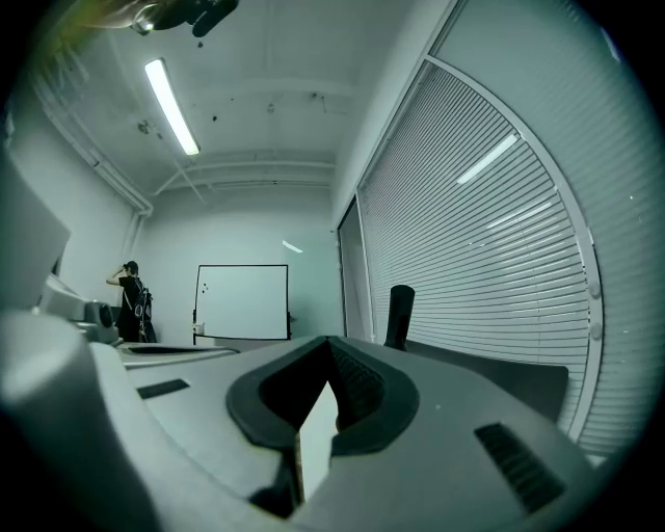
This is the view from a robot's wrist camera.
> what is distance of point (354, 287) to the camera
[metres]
Looks like 2.125 m.
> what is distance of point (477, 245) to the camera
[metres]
Looks like 0.437 m.
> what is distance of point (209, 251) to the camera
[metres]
Looks like 1.986 m.
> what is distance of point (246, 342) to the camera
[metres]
Looks like 1.792 m.
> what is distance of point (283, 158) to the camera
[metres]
Looks like 2.152 m.
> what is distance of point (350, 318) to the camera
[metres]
Looks like 2.005 m.
